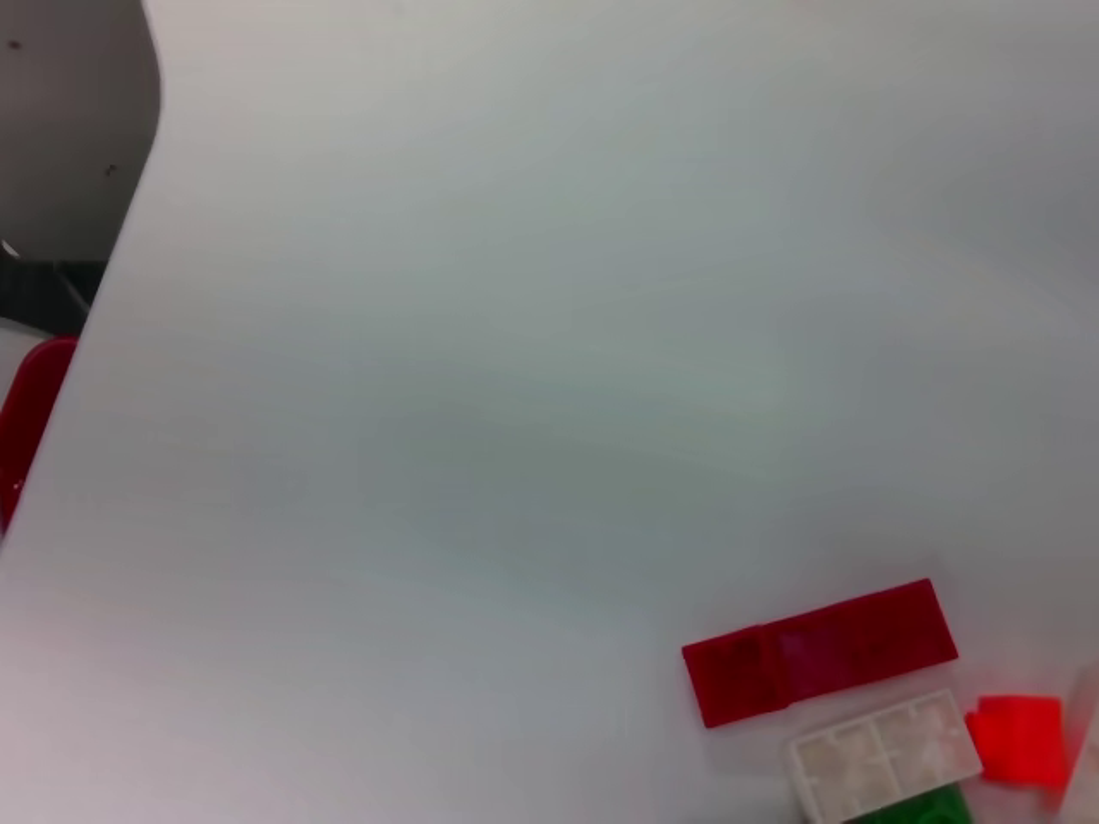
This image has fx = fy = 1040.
> Guess how far the white block near (885,763) is from the lens. Reply in plain English.
Roughly 7.6 inches.
> How long is the red block near (821,648) please? Reply in plain English.
That's around 2.0 inches.
> I'm curious how wide the red block near (821,648) is. Reply in plain English.
Maybe 0.6 inches.
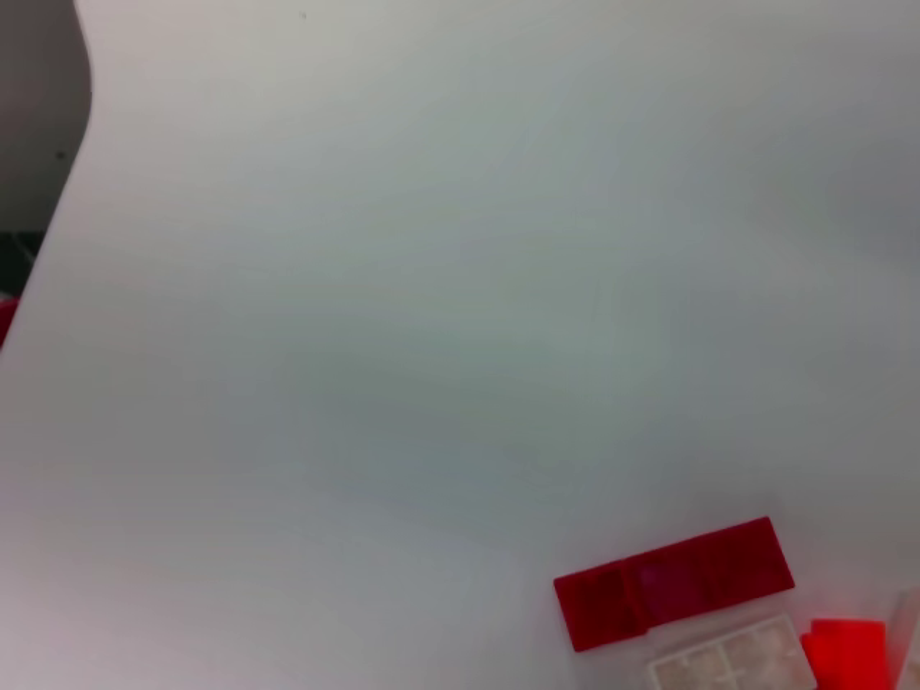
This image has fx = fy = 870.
> Guess how far the red block near (673,581) is from the lens. Reply in plain English.
Roughly 7.4 inches.
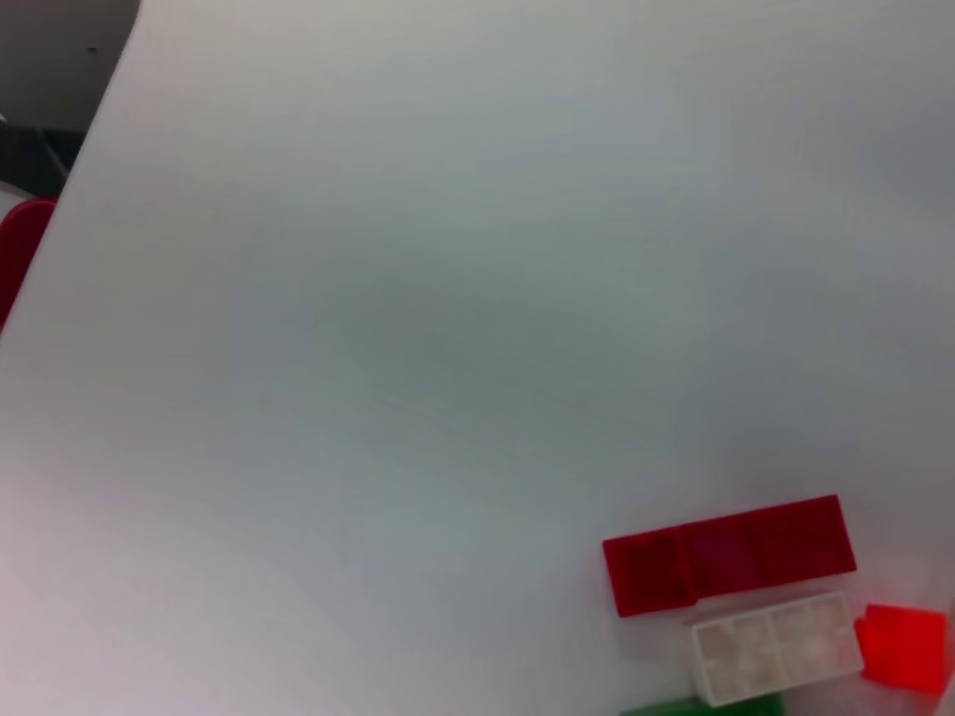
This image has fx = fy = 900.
> Guess how far the red block near (727,554) is from the lens. Reply in plain English.
Roughly 7.4 inches.
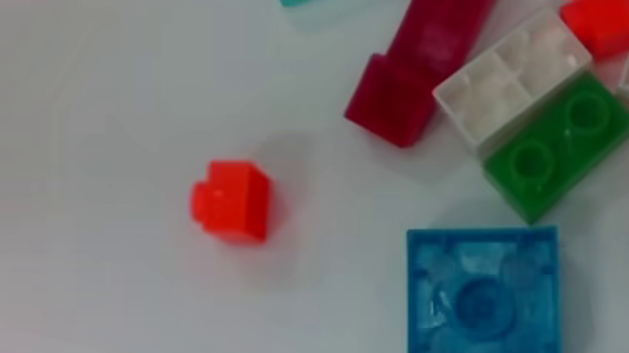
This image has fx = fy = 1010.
> Guess how far the blue square block near (485,303) is from the lens. Reply in plain English.
Roughly 8.2 inches.
